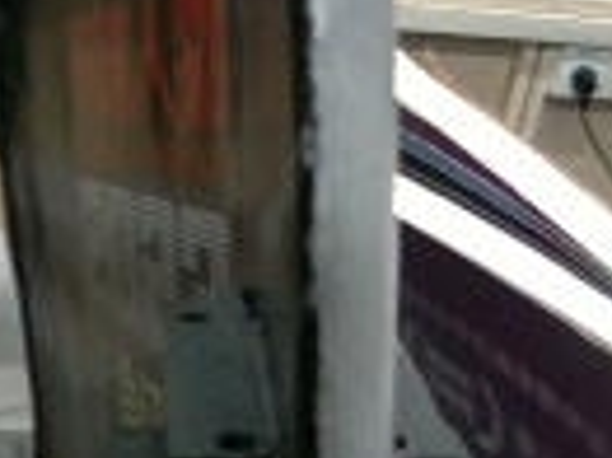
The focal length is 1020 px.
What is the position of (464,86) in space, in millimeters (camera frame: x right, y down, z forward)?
(236, -214, 1602)

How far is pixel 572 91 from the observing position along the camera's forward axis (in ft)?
5.304

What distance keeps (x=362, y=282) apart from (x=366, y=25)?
1.5 cm

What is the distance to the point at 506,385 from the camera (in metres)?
0.150

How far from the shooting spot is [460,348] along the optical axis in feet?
0.525

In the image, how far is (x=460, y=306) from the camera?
0.509 feet

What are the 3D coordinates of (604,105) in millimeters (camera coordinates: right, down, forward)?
(454, -188, 1646)

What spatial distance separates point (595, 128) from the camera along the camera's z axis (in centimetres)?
166.5

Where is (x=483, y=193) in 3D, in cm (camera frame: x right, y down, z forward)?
(2.9, -0.6, 17.4)

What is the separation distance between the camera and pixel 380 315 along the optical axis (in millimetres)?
63

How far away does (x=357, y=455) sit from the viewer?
0.065 meters

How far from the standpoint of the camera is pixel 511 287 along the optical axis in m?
0.139

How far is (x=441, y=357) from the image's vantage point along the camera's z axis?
0.167 m
